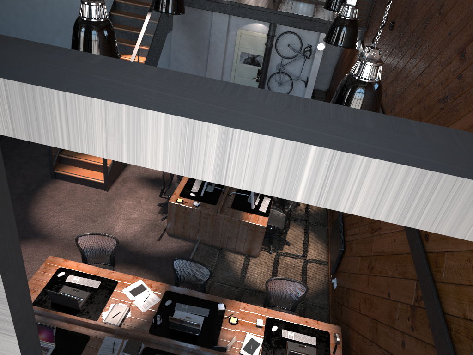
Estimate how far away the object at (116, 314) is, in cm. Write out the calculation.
Opposite edges: (121, 304), (112, 324)
Real span ≈ 27.6 cm
Span in the image = √((121 - 112)² + (324 - 304)²) = 22 px
Focal length ≈ 410 px
Depth = focal length · real span / span in the image = 410 · 27.6 / 22 = 514.4 cm
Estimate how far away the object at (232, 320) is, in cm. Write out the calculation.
Opposite edges: (229, 315), (236, 324)
Real span ≈ 14.9 cm
Span in the image = √((236 - 229)² + (324 - 315)²) = 11 px
Depth = focal length · real span / span in the image = 410 · 14.9 / 11 = 555.4 cm
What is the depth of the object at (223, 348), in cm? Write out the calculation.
Opposite edges: (211, 348), (236, 338)
Real span ≈ 32.3 cm
Span in the image = √((236 - 211)² + (348 - 338)²) = 27 px
Depth = focal length · real span / span in the image = 410 · 32.3 / 27 = 490.5 cm
